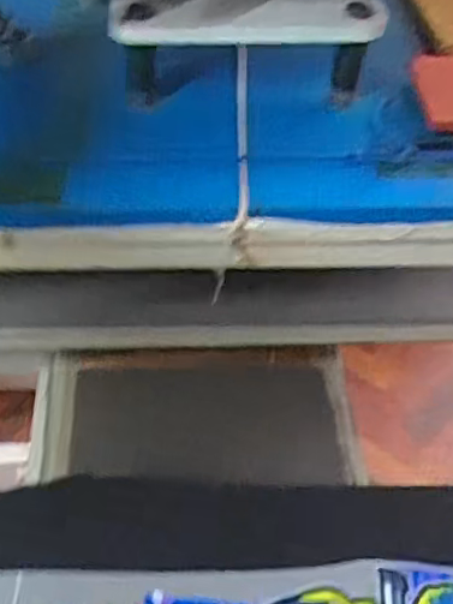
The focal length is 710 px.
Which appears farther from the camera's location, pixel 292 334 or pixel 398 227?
pixel 292 334

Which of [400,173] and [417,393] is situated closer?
[400,173]

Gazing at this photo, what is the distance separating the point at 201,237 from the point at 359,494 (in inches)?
7.48

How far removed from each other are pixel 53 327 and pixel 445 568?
321mm

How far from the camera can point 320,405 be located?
2.121ft

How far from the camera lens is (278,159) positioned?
0.47 m

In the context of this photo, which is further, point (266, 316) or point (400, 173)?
point (266, 316)

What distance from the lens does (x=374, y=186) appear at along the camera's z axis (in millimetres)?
467

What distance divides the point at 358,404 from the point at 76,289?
1149mm

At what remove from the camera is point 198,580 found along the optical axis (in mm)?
399

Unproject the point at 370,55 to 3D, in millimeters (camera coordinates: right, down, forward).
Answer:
(99, -171, 502)

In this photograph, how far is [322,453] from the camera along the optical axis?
0.65m

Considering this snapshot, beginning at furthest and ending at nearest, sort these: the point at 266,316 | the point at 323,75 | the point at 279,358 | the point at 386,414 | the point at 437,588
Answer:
1. the point at 386,414
2. the point at 279,358
3. the point at 266,316
4. the point at 323,75
5. the point at 437,588

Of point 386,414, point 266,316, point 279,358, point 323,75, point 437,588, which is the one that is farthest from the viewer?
point 386,414

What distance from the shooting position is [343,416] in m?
0.59

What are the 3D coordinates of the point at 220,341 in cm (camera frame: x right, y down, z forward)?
(-0.6, 3.2, 57.6)

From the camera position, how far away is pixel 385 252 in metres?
0.48

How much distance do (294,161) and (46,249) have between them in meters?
0.17

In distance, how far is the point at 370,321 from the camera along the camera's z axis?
57.2cm

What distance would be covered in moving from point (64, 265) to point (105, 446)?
21.7 cm

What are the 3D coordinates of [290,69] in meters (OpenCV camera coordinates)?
(0.043, -0.161, 0.495)

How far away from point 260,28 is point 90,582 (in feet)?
1.19

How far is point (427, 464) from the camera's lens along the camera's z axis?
157.9 centimetres
